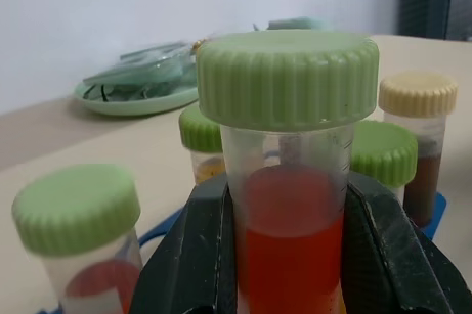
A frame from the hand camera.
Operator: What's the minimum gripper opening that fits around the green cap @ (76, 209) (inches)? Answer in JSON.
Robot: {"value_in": 1.3}
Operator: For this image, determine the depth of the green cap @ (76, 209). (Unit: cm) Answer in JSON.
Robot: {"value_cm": 11.1}
